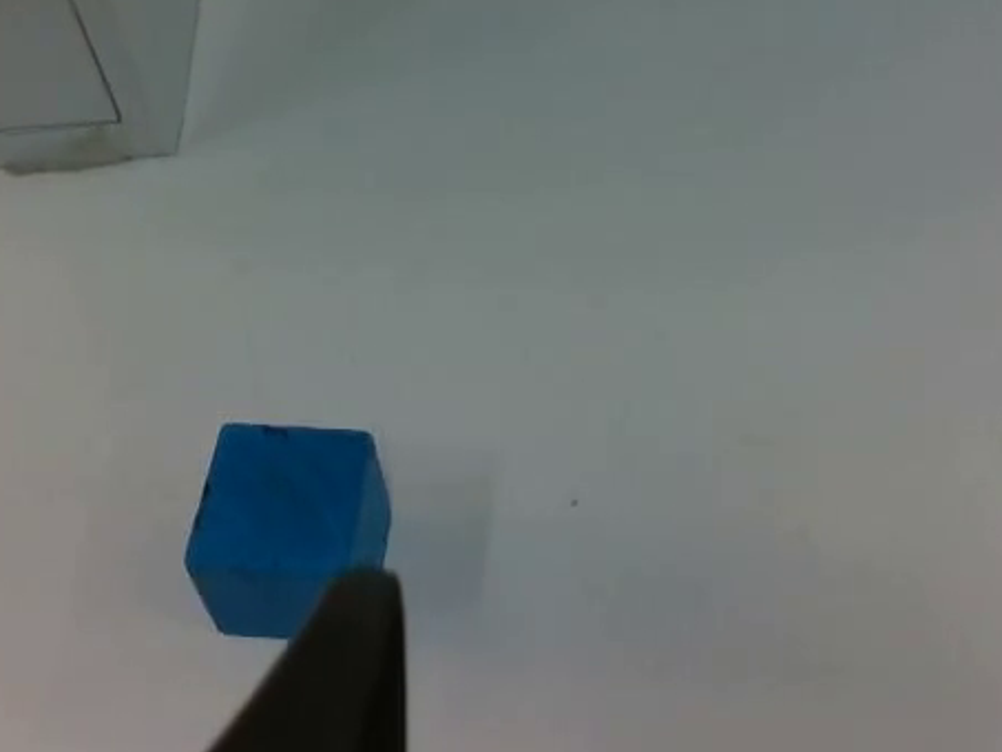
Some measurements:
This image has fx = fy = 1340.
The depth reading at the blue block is 0.406 m.
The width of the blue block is 0.063 m.
